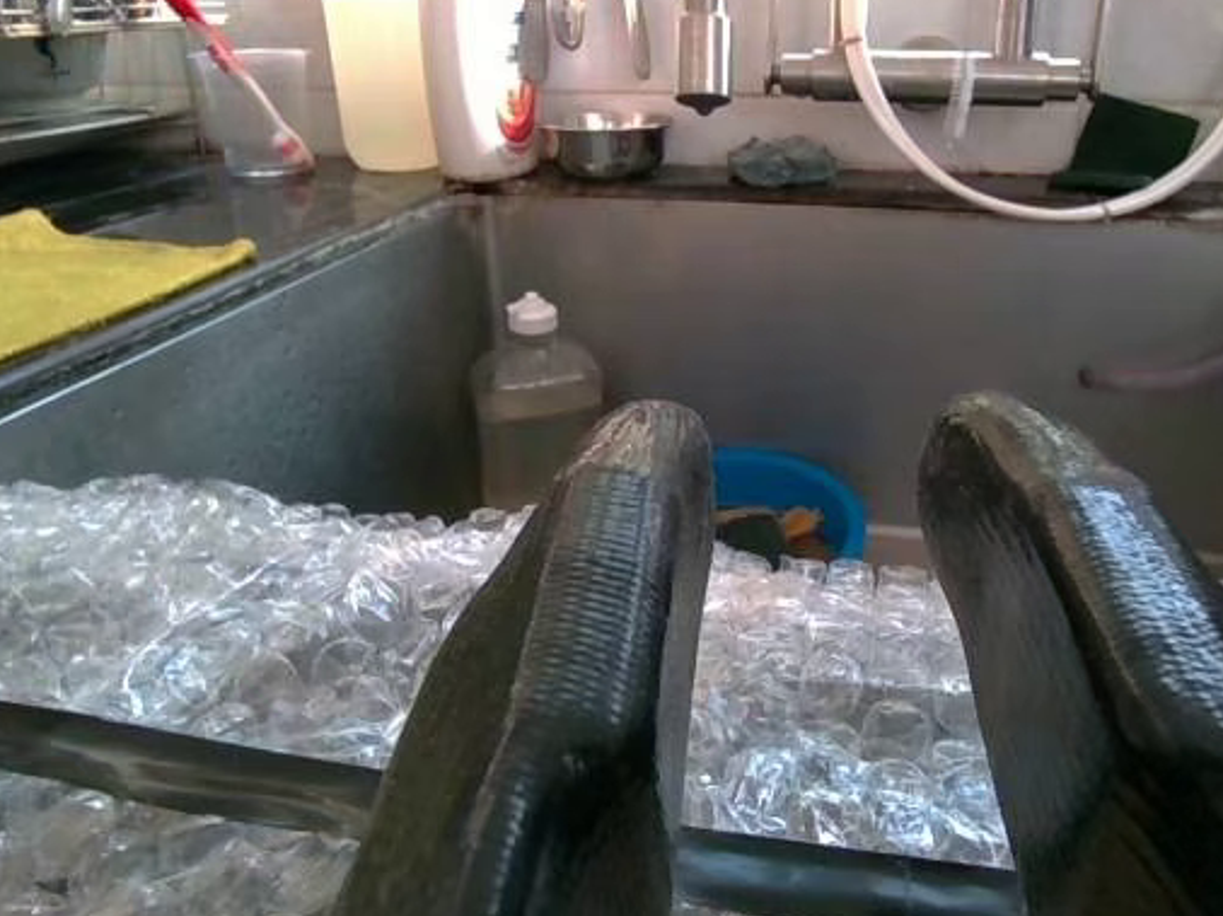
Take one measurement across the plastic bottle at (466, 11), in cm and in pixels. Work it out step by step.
Physical span ≈ 6.1 cm
Edge pixels: (418, 16), (519, 6)
Span in pixels = √((519 - 418)² + (16 - 6)²) = 101 px
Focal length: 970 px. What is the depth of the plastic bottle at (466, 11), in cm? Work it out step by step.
Distance = focal length × physical span / span in pixels = 970 × 6.1 / 101 = 58.6 cm
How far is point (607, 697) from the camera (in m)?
0.059
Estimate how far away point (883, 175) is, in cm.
60.3
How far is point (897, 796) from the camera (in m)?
0.130
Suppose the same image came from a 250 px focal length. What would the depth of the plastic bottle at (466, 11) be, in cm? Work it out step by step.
Distance = focal length × physical span / span in pixels = 250 × 6.1 / 101 = 15.1 cm
